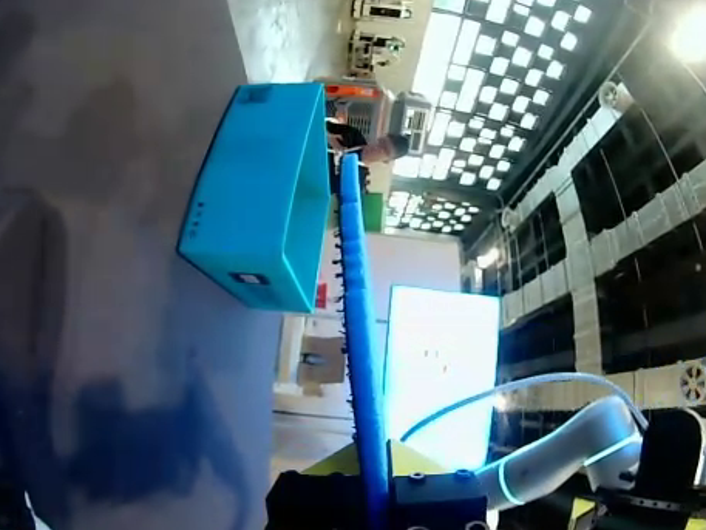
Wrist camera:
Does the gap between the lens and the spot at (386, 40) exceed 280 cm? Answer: yep
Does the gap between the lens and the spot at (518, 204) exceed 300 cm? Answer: yep
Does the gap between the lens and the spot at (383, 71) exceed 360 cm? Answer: yep
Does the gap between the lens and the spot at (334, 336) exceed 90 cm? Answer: yep
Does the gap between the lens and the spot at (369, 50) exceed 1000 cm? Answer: nope
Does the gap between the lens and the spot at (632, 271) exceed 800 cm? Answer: nope
